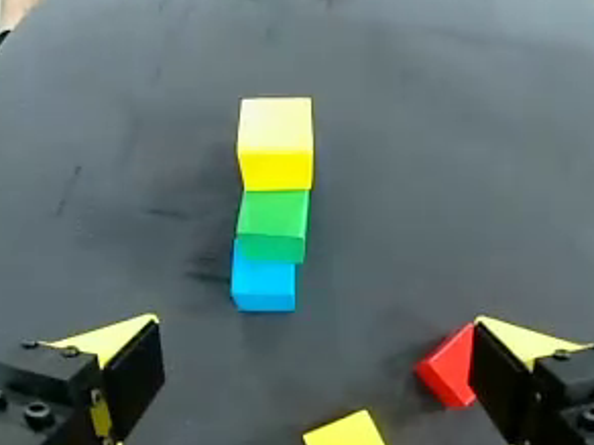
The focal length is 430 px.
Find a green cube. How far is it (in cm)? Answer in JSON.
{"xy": [275, 218], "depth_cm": 18.9}
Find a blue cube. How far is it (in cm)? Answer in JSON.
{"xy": [261, 281], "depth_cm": 20.0}
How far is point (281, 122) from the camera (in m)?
0.180
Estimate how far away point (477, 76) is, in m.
0.329
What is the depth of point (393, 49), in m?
0.344
